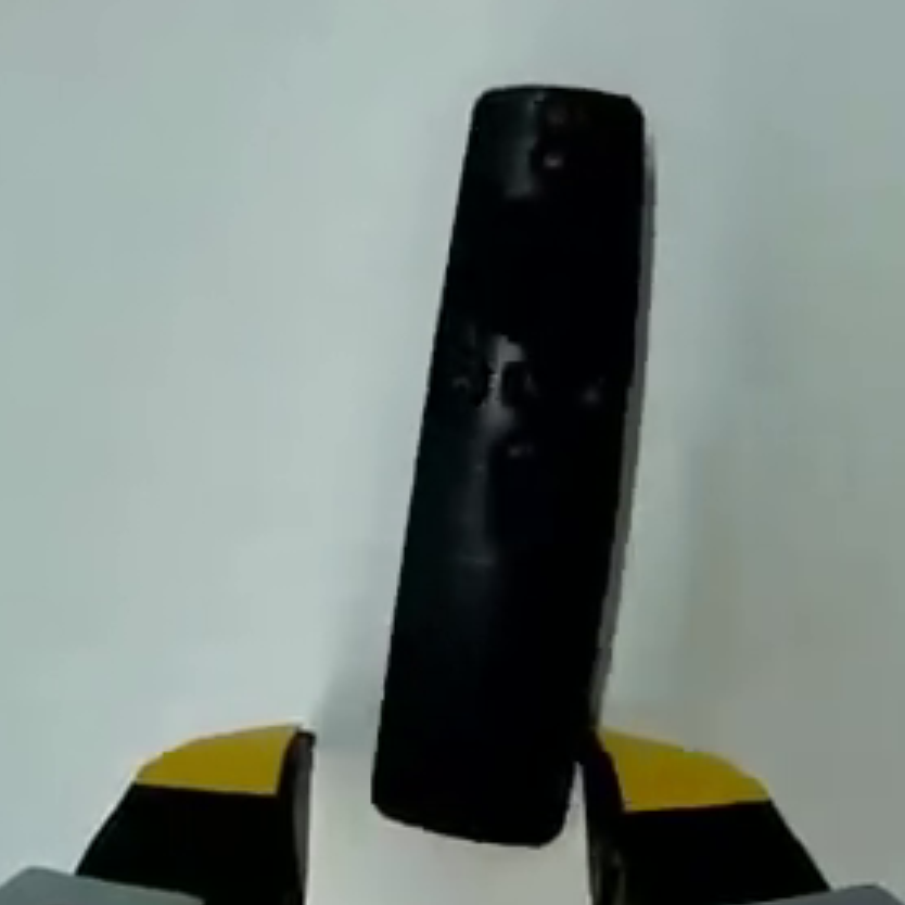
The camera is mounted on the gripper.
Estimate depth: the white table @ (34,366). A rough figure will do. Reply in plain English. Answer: I'd estimate 6 in.
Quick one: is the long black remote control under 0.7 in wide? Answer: No
